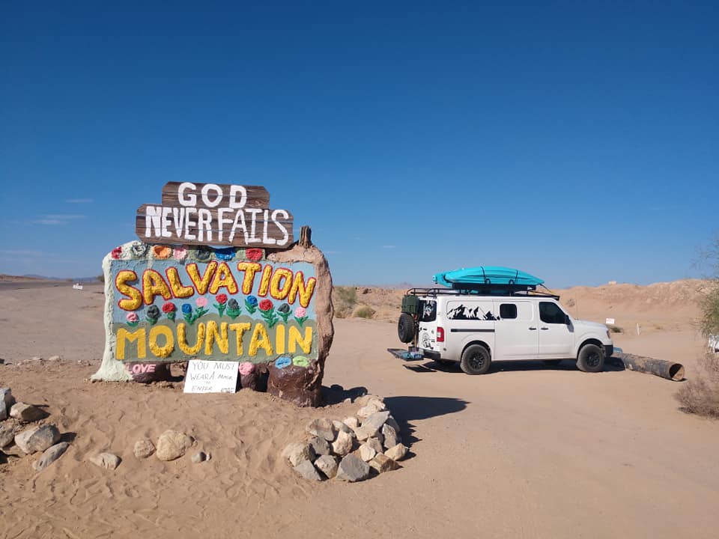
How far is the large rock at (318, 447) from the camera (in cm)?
665.2
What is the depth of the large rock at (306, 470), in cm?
630.5
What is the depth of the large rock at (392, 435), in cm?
732.0
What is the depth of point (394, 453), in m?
7.08
